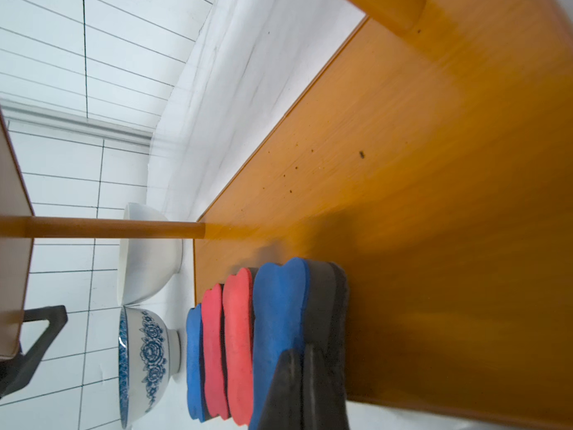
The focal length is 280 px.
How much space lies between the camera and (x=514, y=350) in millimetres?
70

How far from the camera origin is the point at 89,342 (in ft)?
2.149

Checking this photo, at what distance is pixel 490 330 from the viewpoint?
0.074 meters

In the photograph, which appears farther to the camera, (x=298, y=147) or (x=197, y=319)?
(x=197, y=319)

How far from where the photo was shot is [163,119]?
1.948 ft

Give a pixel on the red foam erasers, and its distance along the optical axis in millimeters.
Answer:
(238,334), 150 millimeters

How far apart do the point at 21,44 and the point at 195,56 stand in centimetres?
28.9

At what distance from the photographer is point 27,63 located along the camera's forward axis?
1.651 feet

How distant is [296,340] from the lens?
9.1 cm

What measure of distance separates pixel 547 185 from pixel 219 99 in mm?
300

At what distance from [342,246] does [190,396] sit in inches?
6.56

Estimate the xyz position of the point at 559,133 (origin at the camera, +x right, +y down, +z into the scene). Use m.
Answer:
(0.067, -0.019, 0.063)

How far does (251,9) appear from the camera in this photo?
250 mm

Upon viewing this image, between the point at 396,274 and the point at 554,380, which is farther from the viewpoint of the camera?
the point at 396,274

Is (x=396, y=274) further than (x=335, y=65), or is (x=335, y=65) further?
(x=335, y=65)

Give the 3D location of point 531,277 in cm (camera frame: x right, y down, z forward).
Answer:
(6.2, 1.4, 6.7)

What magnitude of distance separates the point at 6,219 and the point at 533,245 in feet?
0.800

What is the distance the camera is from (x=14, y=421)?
575 millimetres
